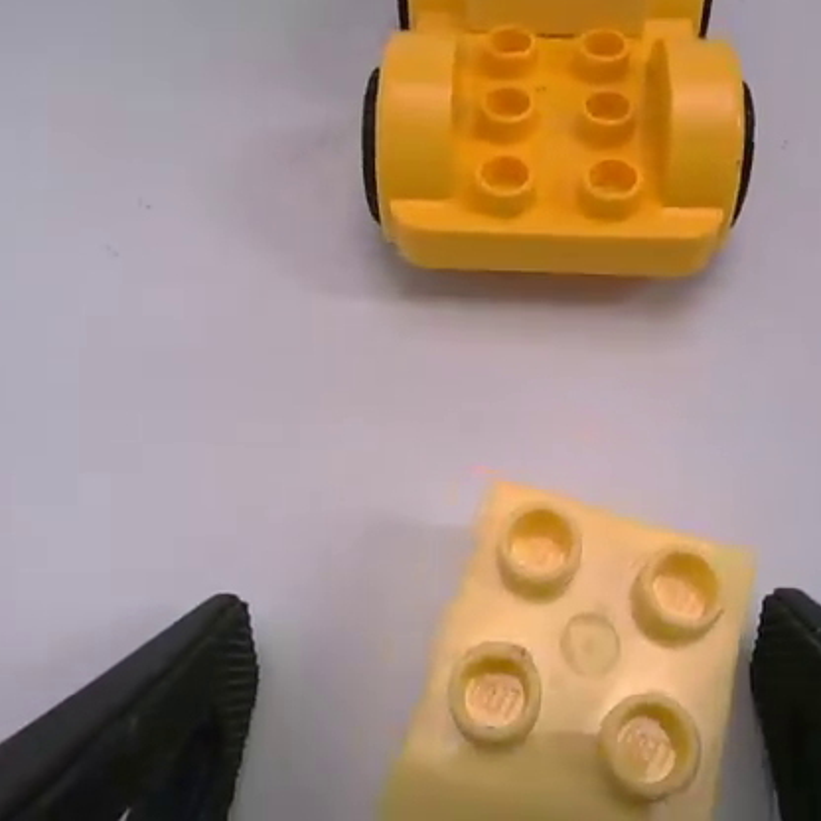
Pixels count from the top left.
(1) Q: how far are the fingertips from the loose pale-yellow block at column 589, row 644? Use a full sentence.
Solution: The gap from the gripper tips to the loose pale-yellow block at column 589, row 644 is around 1.4 cm.
